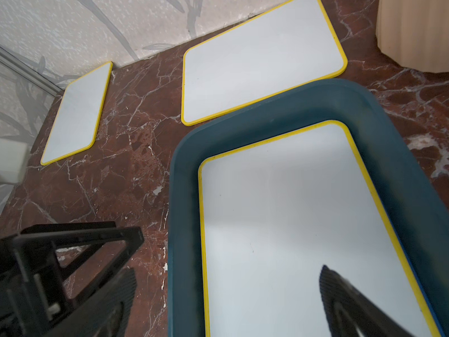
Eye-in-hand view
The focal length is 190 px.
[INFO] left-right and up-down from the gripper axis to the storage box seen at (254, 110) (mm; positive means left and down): -36, -41
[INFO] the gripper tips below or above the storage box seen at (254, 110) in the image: below
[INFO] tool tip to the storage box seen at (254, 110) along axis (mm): 196
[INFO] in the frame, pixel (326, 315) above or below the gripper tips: below
